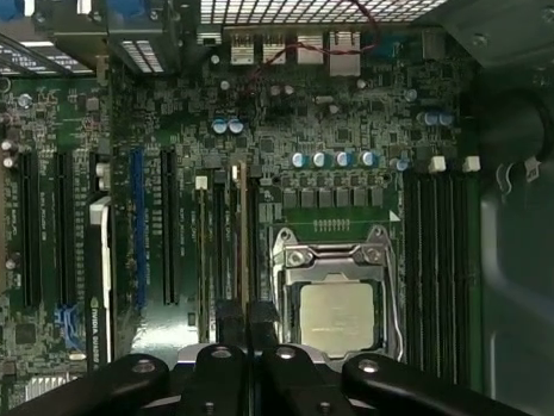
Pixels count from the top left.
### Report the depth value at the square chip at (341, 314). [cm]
27.3cm.

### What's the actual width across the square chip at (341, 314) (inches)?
1.7in.

